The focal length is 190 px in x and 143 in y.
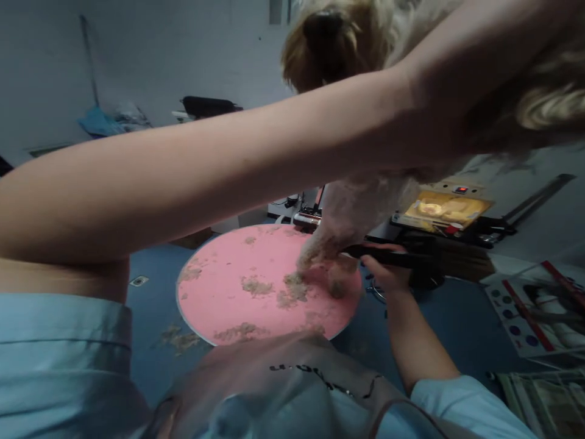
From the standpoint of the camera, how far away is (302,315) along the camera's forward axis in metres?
0.63

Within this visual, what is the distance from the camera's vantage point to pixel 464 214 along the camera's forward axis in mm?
1241

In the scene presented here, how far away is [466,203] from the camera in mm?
1214

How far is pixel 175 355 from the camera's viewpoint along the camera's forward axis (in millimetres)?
1134

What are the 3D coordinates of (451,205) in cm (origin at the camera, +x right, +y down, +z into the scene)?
(107.5, -12.5, 126.5)

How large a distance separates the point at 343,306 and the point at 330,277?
0.13 m

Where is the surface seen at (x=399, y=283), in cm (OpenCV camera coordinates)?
(19.0, 15.1, 33.1)

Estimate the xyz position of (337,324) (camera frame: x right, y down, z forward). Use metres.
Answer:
(0.146, 0.449, 0.604)

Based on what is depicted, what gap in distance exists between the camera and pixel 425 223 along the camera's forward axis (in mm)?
1242

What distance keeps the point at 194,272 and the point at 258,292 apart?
286mm

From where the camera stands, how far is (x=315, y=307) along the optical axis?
0.66m

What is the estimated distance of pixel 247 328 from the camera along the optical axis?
1.900 feet

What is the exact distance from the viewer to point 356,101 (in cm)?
8.0

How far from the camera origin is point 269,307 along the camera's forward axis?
644mm
